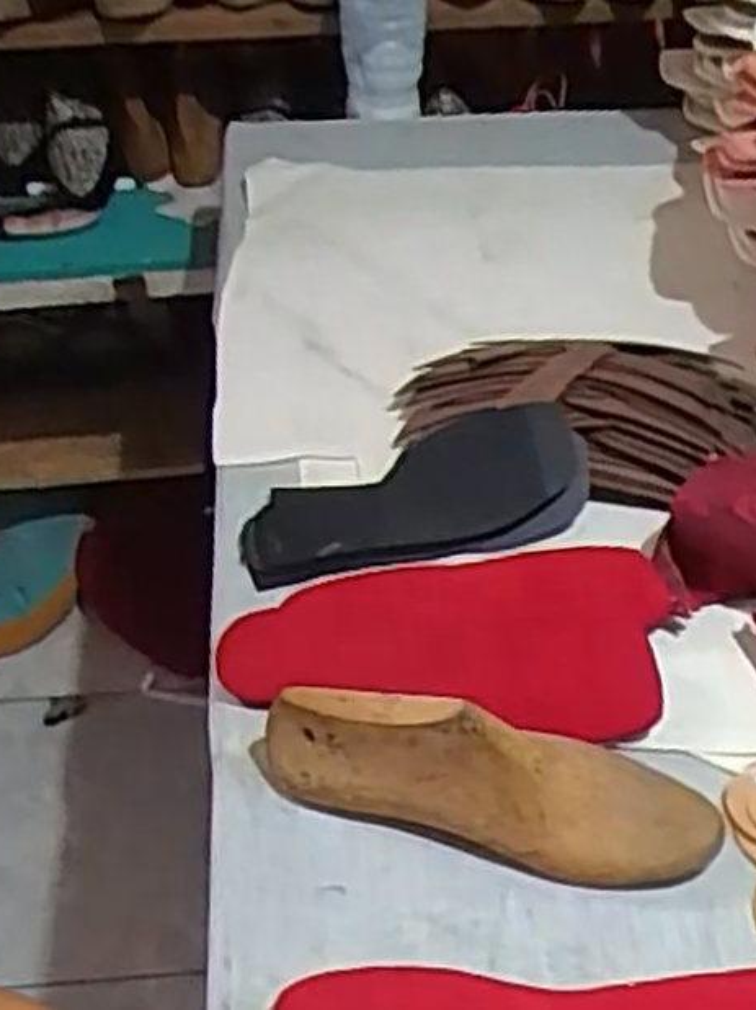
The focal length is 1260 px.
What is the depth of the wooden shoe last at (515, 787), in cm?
65.2
